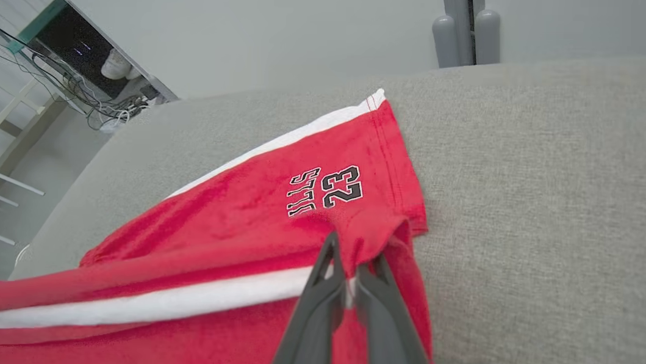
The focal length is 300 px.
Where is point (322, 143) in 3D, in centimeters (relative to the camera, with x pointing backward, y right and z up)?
(-27.1, 0.0, 3.3)

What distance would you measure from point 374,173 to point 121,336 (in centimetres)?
21.2

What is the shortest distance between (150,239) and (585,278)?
0.31 metres

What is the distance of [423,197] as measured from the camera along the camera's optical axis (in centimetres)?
19.5

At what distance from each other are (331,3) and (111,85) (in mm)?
1480

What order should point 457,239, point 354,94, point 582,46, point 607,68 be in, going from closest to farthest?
1. point 457,239
2. point 607,68
3. point 354,94
4. point 582,46

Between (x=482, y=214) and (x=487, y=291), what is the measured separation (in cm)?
4.7

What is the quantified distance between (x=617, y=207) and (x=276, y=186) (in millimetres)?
225

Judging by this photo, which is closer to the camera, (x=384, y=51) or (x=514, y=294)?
(x=514, y=294)

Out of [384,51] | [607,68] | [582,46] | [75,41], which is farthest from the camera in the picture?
[75,41]

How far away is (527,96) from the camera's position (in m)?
0.22

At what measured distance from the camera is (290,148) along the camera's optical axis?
11.25 inches

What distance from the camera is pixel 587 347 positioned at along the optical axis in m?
0.11

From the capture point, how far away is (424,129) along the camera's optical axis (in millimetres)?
240

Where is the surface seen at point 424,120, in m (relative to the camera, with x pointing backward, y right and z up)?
(-0.249, 0.084, 0.051)

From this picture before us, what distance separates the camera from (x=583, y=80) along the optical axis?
207 millimetres

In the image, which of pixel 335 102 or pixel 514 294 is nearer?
pixel 514 294

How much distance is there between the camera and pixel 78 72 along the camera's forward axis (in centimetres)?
150.6

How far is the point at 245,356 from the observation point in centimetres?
16.1

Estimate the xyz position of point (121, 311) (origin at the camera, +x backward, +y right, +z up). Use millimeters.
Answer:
(-196, -132, -85)

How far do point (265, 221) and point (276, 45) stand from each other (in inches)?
24.76

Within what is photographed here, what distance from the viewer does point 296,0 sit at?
2.090ft

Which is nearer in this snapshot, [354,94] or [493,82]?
[493,82]
